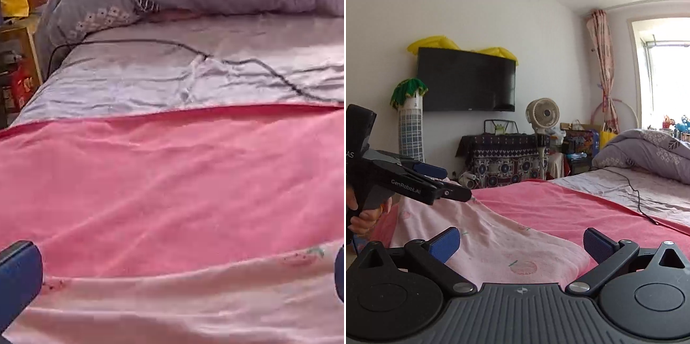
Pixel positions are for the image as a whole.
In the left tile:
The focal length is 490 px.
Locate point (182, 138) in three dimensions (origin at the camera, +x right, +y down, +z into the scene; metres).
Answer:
(0.010, -0.034, 0.491)

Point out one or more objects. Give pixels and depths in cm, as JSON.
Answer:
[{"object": "pink blanket", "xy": [253, 179], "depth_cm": 40.4}]

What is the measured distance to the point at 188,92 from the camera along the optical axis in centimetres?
63.4

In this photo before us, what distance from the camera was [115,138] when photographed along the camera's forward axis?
0.509 m

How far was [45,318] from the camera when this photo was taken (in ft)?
0.756

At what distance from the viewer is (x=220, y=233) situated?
0.337 meters

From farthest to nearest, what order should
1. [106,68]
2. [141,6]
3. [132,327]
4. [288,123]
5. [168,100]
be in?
[141,6] → [106,68] → [168,100] → [288,123] → [132,327]

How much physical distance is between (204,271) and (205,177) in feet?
0.553

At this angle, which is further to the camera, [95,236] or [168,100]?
[168,100]

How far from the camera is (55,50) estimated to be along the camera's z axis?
102.4 centimetres

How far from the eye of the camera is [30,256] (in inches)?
5.41

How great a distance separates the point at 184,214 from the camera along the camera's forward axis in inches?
14.24

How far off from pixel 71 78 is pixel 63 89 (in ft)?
0.151

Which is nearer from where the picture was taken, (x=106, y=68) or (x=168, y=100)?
(x=168, y=100)

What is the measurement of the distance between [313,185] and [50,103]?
39.6cm

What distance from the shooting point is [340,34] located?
0.855 m

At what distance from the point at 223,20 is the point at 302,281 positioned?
864 millimetres

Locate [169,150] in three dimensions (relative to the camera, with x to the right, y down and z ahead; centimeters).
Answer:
(-0.3, -2.1, 46.8)
